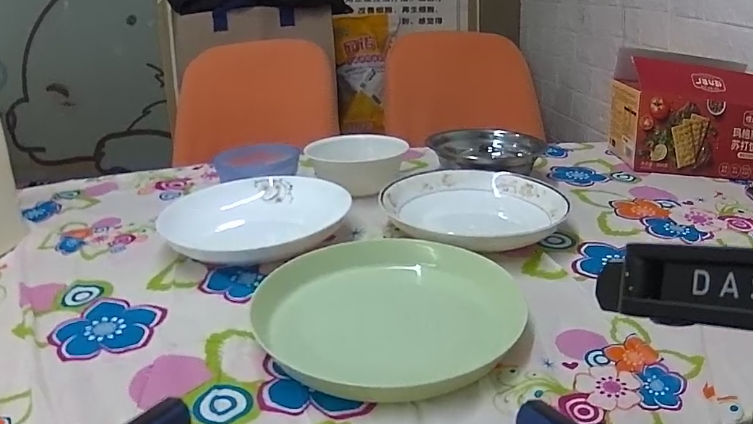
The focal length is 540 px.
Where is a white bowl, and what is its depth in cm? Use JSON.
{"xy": [363, 163], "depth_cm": 53.6}
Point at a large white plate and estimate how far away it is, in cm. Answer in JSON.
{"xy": [491, 213], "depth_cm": 52.6}
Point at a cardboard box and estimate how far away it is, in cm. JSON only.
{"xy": [684, 114], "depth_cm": 59.7}
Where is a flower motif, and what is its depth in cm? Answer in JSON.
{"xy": [114, 327], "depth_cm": 36.0}
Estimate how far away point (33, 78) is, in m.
1.45
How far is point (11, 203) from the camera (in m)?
0.49
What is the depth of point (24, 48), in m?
1.40
